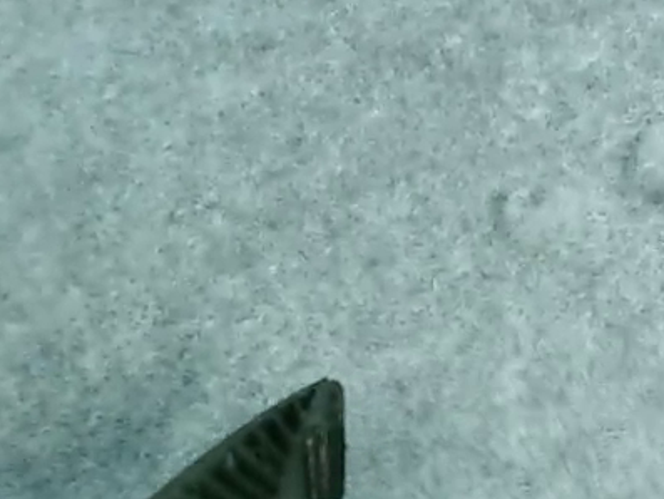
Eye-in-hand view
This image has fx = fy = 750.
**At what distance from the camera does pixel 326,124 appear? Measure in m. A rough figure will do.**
0.19 m

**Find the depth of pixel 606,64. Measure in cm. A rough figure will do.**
19 cm

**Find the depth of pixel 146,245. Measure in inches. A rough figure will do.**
7 in

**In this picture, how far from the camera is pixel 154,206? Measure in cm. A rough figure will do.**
18 cm

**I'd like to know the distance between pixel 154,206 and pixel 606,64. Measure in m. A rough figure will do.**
0.12 m

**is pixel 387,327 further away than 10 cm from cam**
yes

